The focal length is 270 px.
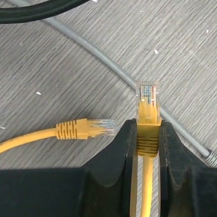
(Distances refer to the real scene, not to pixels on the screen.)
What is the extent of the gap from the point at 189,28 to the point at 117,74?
0.07 metres

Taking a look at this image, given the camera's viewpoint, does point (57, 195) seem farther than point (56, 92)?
No

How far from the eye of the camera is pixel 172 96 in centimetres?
22.0

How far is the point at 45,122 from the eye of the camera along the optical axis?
20.8 cm

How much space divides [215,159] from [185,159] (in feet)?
0.55

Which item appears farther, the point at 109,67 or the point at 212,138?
the point at 212,138

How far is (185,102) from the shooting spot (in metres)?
0.22

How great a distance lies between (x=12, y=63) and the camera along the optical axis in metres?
0.20

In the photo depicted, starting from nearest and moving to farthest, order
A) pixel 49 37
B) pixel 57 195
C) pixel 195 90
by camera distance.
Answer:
pixel 57 195 → pixel 49 37 → pixel 195 90

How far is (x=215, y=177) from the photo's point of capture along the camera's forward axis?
0.03m

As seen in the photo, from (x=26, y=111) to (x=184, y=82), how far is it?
0.412ft

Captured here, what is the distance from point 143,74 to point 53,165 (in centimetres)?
9.9

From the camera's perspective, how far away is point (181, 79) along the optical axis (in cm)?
21.8

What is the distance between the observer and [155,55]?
212mm

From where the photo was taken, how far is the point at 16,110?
203 mm

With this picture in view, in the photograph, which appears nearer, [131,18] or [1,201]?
[1,201]

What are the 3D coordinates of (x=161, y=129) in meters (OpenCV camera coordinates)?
(0.026, 0.010, 0.125)

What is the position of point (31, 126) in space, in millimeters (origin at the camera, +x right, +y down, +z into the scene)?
(-55, 13, 207)

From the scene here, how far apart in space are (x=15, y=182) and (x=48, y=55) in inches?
6.83

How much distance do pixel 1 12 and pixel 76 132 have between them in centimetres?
10.6

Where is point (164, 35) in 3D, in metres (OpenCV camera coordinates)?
(0.045, -0.059, 0.210)

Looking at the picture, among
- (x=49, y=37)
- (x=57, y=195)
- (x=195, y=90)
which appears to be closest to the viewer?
(x=57, y=195)

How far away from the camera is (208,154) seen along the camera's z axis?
233 mm
